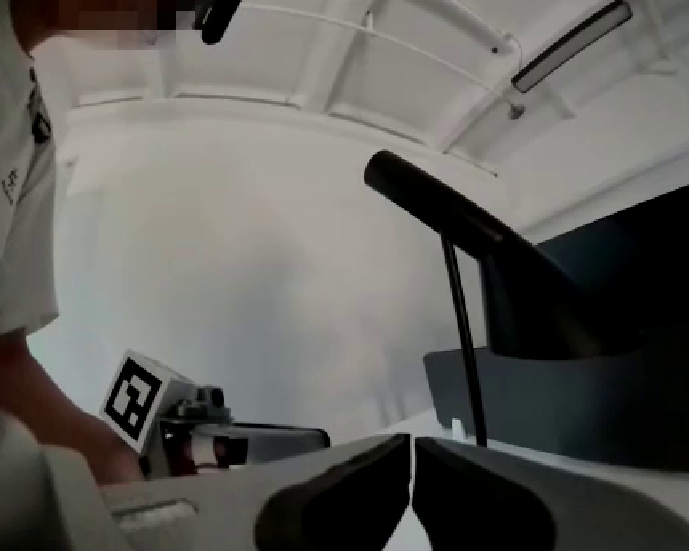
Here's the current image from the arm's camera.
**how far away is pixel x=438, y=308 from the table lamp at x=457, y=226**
Around 184 cm, point to point.

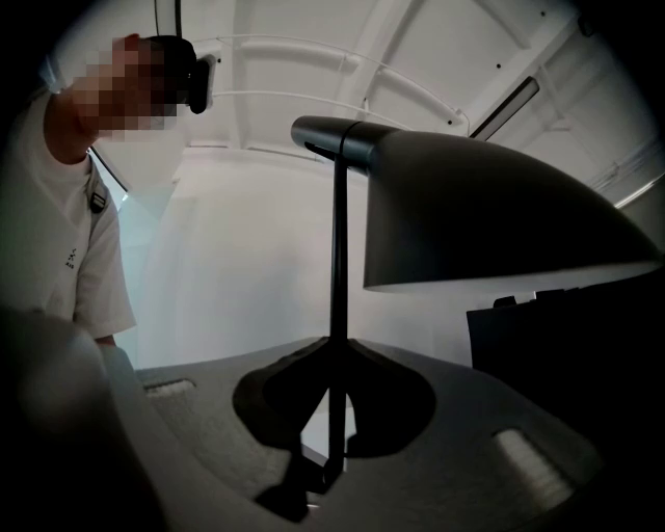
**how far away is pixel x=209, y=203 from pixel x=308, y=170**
Around 142 cm, point to point.

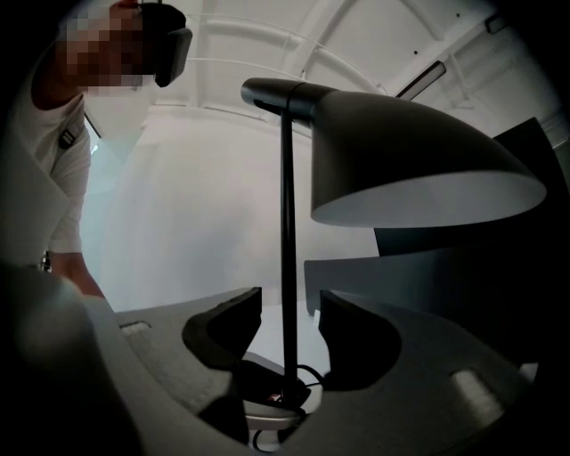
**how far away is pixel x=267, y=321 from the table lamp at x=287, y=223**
Around 57 cm, point to point.

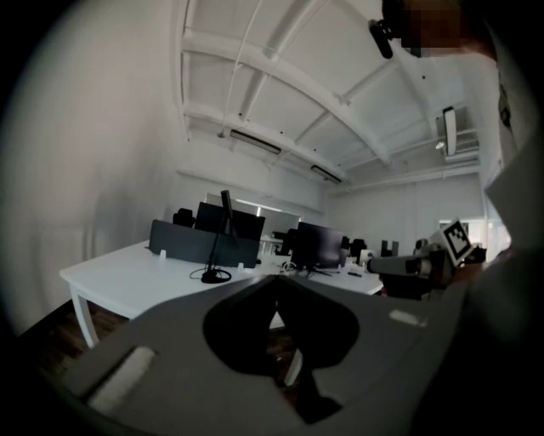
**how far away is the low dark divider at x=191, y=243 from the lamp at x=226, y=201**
Around 48 cm, point to point.

